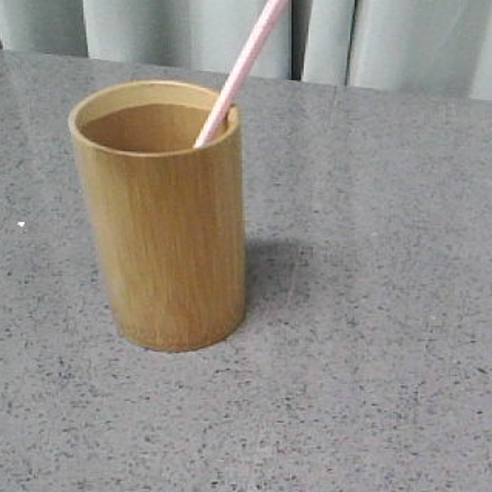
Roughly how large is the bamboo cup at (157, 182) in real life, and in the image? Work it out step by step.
Physical size ≈ 14.4 cm
Endpoints: (151, 82), (169, 349)
Apparent size = √((169 − 151)² + (349 − 82)²) = 268 px
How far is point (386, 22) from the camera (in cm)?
67.1
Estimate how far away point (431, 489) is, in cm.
38.2
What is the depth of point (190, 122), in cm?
41.4
